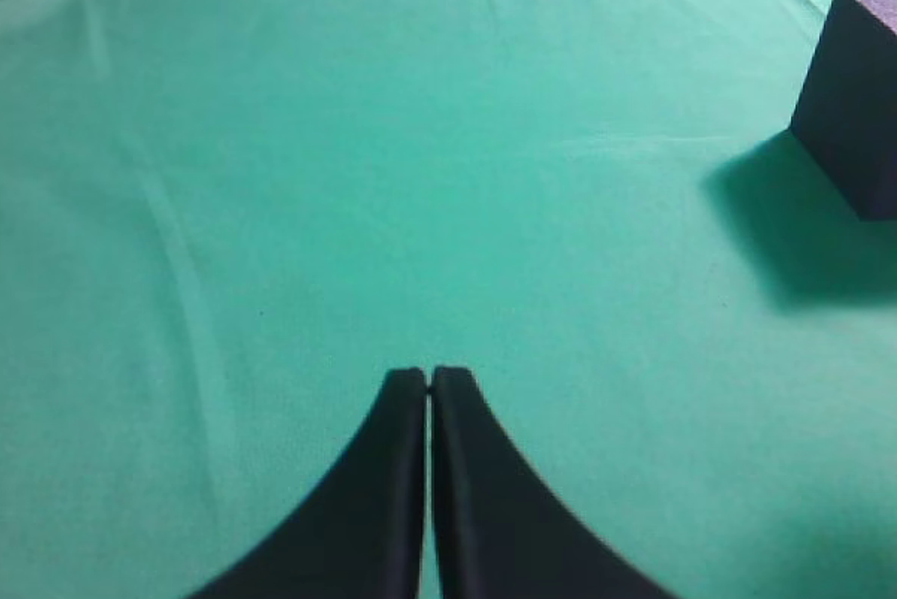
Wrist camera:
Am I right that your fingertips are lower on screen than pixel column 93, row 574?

No

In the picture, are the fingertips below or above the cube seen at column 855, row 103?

Below

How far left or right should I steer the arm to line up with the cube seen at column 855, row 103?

Right by 18.9 cm

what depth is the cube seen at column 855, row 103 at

32.7 cm

